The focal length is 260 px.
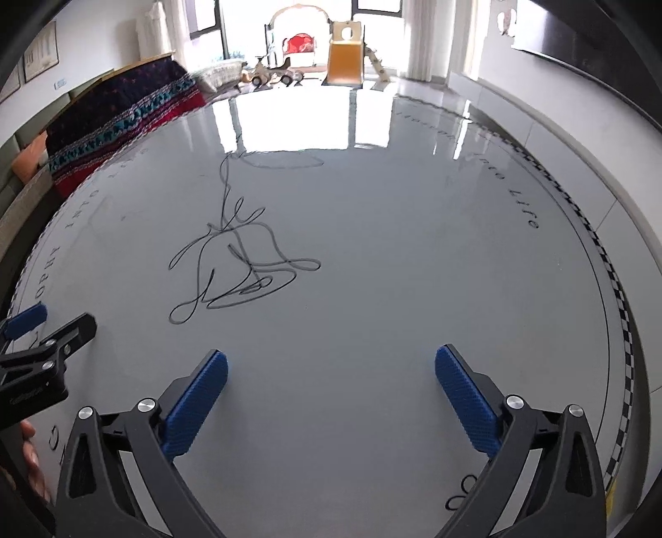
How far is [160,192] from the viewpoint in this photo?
19.4cm

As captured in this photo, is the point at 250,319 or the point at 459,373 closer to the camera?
the point at 459,373

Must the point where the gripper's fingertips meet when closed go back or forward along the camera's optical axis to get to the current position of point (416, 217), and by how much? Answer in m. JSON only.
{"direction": "forward", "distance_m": 0.035}

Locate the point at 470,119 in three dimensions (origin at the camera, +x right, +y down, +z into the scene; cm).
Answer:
(24.5, -28.1, 33.0)

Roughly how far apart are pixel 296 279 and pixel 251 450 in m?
0.088

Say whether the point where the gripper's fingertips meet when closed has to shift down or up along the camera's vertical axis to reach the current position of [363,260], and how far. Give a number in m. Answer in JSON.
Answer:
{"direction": "up", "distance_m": 0.047}

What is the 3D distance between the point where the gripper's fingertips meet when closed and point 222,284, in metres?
0.070

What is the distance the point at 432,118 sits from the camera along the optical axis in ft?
1.004

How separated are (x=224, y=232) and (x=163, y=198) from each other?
3.90 inches

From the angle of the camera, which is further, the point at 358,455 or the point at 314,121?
the point at 314,121

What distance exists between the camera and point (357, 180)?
0.190 metres

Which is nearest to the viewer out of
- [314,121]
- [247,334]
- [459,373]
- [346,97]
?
[459,373]

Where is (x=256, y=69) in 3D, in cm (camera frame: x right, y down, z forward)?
(-79.3, -222.8, 191.5)

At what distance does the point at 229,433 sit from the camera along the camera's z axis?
0.088 m

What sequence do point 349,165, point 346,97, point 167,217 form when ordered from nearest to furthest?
point 167,217, point 349,165, point 346,97

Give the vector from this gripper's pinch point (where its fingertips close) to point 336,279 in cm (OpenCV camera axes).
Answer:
(0.1, -3.6, 0.5)

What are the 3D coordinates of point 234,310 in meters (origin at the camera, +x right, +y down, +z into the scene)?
(-0.050, 0.016, 0.123)

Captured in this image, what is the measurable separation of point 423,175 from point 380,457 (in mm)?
209

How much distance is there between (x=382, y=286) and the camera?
0.132 metres

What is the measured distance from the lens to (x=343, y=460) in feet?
0.273

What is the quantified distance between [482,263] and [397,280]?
62mm

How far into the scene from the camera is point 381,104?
0.331m

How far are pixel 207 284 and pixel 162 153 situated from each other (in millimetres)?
261

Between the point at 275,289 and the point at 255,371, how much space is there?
0.044 metres

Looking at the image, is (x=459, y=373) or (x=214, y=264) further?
(x=214, y=264)

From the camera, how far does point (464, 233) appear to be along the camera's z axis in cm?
15.7

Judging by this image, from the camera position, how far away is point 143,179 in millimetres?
216
